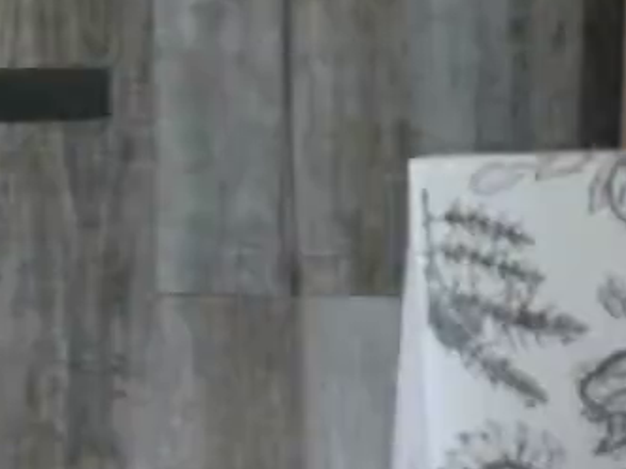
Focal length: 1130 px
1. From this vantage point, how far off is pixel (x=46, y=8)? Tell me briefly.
Looking through the camera, pixel (x=46, y=8) is about 41.1 cm away.
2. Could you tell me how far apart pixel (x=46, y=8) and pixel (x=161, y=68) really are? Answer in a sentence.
Measured point to point, pixel (x=46, y=8) and pixel (x=161, y=68) are 4.6 cm apart.
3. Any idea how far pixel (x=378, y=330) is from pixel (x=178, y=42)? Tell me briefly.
As the crow flies, pixel (x=378, y=330) to pixel (x=178, y=42) is 12.5 cm.
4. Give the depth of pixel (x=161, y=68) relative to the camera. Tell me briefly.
The photo places pixel (x=161, y=68) at a depth of 40.8 cm.
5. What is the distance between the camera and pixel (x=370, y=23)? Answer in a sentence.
The distance from the camera to pixel (x=370, y=23) comes out to 40.2 cm.
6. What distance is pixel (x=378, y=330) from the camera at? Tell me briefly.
Pixel (x=378, y=330) lies at roughly 40.4 cm from the camera.
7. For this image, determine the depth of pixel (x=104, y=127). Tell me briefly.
The depth at pixel (x=104, y=127) is 41.0 cm.
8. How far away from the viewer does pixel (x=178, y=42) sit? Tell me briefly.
Pixel (x=178, y=42) is at a depth of 40.7 cm.
